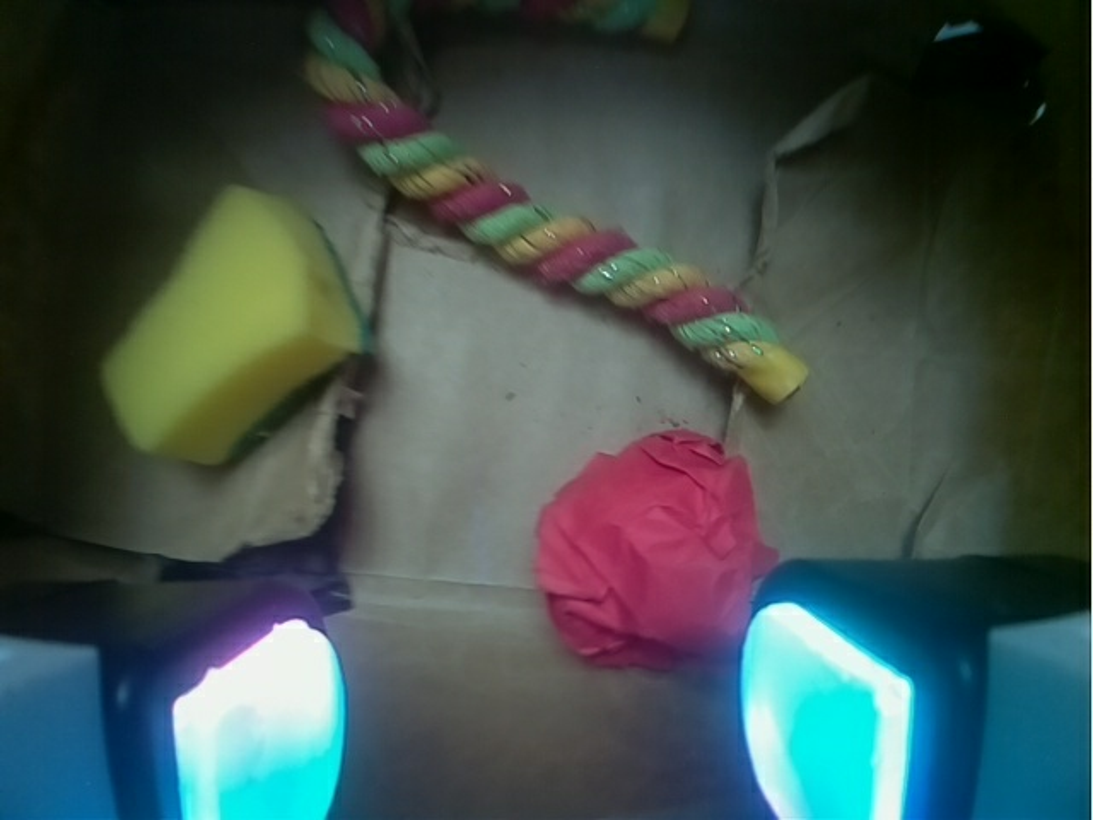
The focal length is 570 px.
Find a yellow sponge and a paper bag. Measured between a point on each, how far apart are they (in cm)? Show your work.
Yellow sponge: at (231, 327), depth ≈ 11.7 cm
Paper bag: at (514, 393), depth ≈ 15.8 cm
Gap across the image ≈ 6.1 cm
Depth gap = 15.8 − 11.7 = 4.1 cm
Straight-line distance = √(gap across the image² + depth gap²) = √(6.1² + 4.1²) = 7.3 cm
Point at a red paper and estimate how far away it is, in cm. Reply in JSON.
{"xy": [649, 544], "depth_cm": 11.6}
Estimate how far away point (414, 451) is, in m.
0.154
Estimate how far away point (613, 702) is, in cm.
15.2
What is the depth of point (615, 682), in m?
0.152
